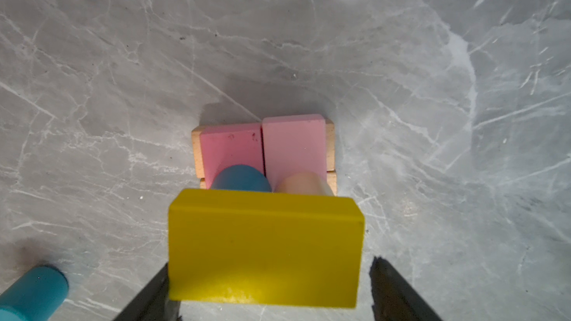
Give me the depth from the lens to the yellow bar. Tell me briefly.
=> It's about 8.1 centimetres away.
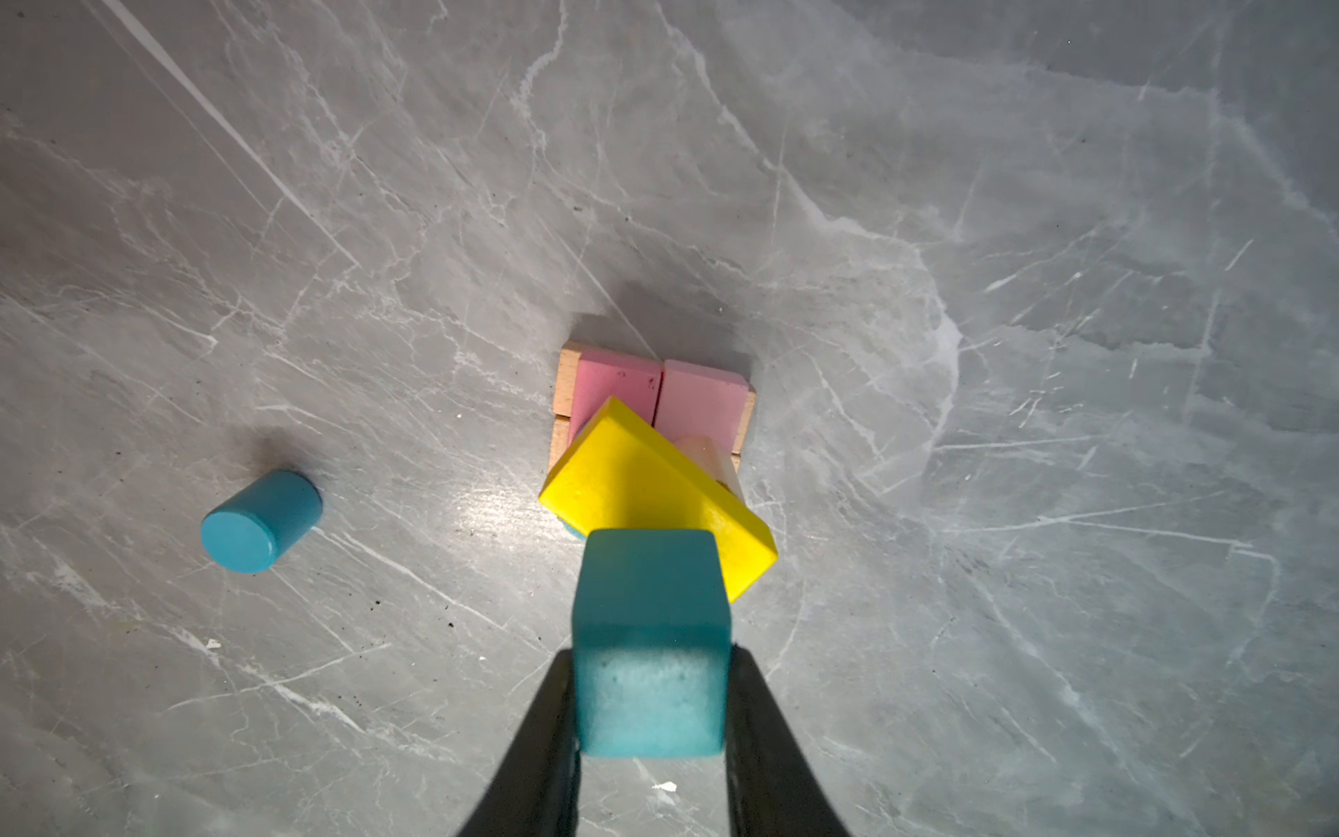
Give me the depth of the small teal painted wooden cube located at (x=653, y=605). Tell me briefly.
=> It's about 8.9 centimetres away.
